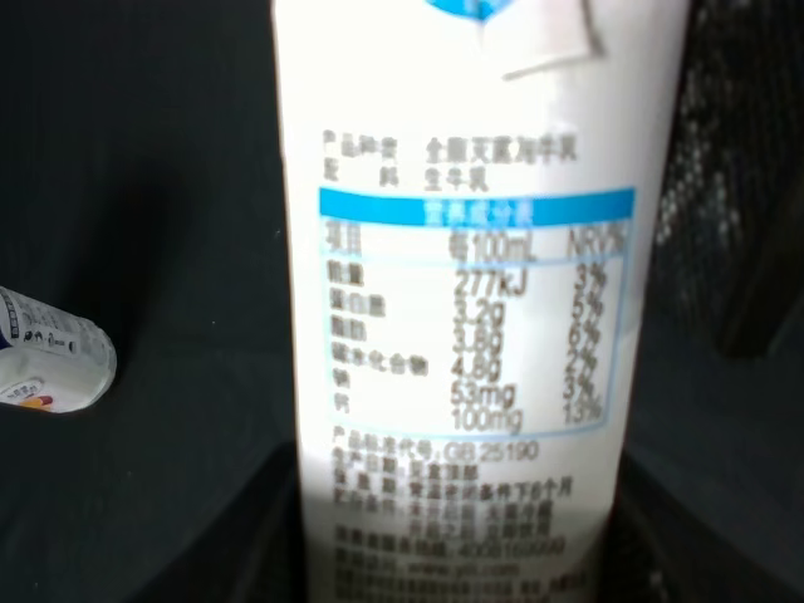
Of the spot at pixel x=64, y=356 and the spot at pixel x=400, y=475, the spot at pixel x=64, y=356 is lower.
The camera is 38.0 cm above the work surface.
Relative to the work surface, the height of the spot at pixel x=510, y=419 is 29.6 cm.
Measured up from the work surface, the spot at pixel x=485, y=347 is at 30.1 cm.
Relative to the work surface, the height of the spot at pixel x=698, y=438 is 0.0 cm.
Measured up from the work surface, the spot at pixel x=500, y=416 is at 29.6 cm.
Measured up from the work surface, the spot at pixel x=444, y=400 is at 29.8 cm.
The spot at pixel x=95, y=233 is 0.0 cm above the work surface.
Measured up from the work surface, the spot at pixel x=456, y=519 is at 29.1 cm.
